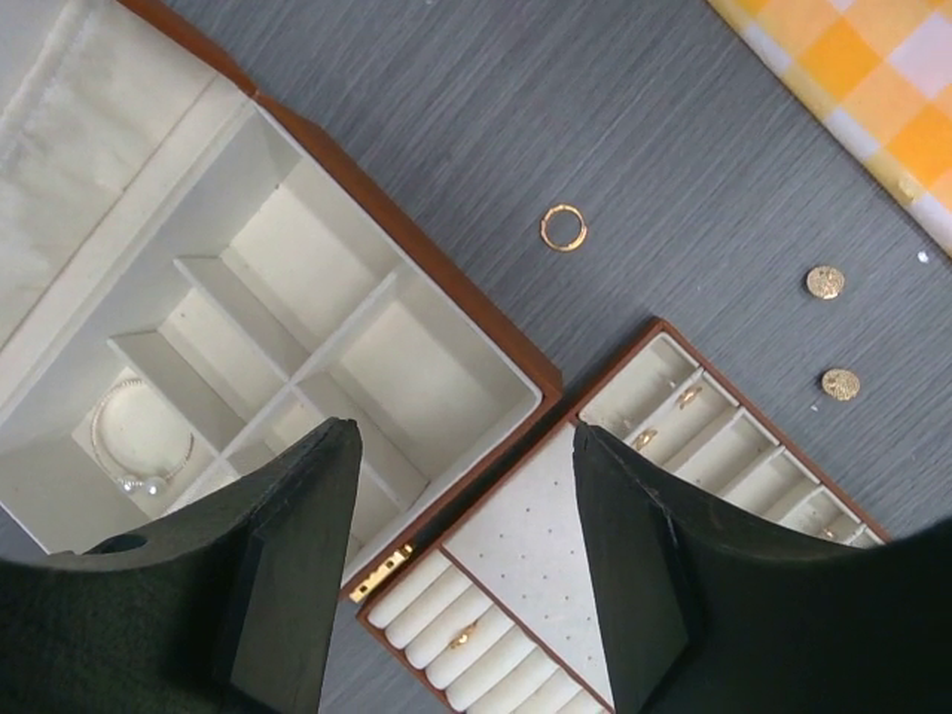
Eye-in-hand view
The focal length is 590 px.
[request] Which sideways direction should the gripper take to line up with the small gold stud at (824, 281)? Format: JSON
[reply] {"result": "right"}
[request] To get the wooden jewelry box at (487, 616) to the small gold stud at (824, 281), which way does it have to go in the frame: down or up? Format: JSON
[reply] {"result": "up"}
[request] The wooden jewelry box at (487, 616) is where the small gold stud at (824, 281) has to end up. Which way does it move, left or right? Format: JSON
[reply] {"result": "left"}
